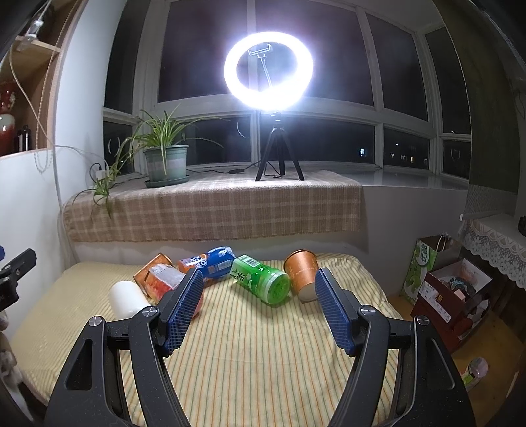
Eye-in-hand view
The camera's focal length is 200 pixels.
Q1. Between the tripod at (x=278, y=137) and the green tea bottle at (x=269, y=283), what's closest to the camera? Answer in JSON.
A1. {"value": "green tea bottle"}

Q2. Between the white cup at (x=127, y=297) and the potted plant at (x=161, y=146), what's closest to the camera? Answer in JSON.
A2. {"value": "white cup"}

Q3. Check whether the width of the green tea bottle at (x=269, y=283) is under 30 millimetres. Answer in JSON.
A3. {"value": false}

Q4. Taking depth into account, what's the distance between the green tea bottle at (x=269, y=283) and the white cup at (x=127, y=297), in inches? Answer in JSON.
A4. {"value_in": 9.5}

